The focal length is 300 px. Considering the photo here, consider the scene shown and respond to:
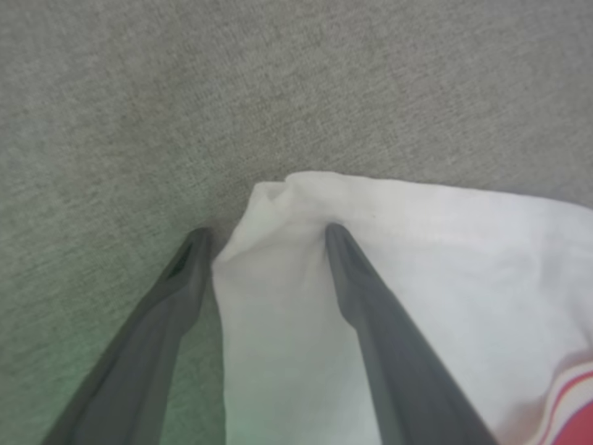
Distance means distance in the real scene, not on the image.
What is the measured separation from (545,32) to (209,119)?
0.125 meters

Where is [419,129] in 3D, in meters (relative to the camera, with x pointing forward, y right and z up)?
(0.097, 0.039, 0.030)

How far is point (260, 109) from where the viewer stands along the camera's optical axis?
0.307 ft

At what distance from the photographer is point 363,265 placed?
85mm

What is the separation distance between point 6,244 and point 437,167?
131mm

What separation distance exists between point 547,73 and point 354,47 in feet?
0.239

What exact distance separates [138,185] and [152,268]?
26mm

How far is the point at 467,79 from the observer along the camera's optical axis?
0.327 feet

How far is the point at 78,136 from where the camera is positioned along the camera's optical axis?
0.083m

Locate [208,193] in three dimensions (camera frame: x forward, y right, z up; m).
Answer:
(0.095, -0.028, 0.009)

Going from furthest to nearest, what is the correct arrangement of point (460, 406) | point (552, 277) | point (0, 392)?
point (552, 277), point (0, 392), point (460, 406)

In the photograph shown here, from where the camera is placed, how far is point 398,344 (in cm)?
6.6

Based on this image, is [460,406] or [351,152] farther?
[351,152]

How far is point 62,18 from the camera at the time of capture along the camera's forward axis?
77 millimetres

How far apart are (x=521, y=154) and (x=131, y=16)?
132mm

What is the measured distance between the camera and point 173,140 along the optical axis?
9.0 cm

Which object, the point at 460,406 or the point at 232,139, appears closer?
the point at 460,406

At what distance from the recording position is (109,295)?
0.090 metres

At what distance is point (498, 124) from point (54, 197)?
142 millimetres

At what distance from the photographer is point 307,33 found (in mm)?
94

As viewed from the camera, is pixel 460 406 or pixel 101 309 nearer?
pixel 460 406

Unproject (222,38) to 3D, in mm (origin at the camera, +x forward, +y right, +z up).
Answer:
(89, -23, 56)

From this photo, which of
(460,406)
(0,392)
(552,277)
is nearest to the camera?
(460,406)
